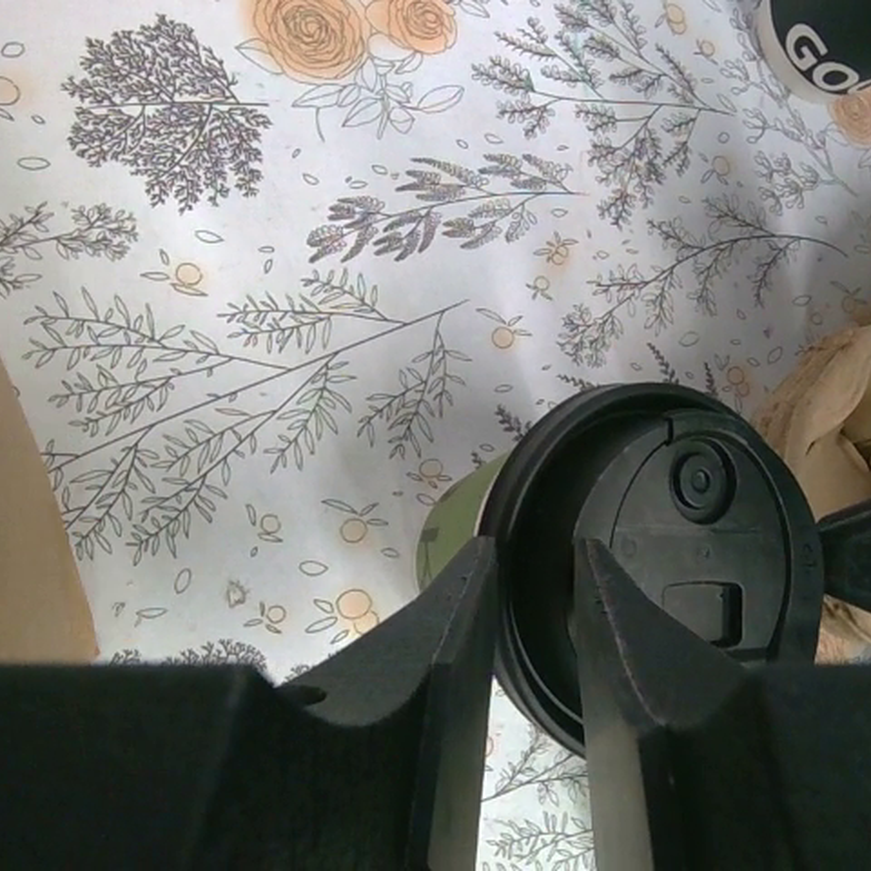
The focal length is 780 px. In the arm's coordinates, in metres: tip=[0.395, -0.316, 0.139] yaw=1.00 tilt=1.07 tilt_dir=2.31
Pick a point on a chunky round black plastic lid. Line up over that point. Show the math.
Chunky round black plastic lid: at (643, 472)
Going straight down, the gripper lands at: (509, 543)
Offset right in the picture ≈ 0.025 m
Offset up in the picture ≈ 0.015 m
Picture right, in the arm's axes = (cos(yaw), sin(yaw)) = (cos(1.00), sin(1.00)) = (0.540, 0.841)
Picture up, in the arm's axes = (-sin(yaw), cos(yaw)) = (-0.841, 0.540)
Move = offset right · picture right + offset up · picture up = 0.025 · (0.540, 0.841) + 0.015 · (-0.841, 0.540) = (0.001, 0.029) m
New position = tip + move = (0.395, -0.316) + (0.001, 0.029) = (0.396, -0.287) m
Length of the move = √(0.001² + 0.029²) = 0.029 m
Already lined up (within 0.02 m)? 0.029 ≥ 0.02, so no
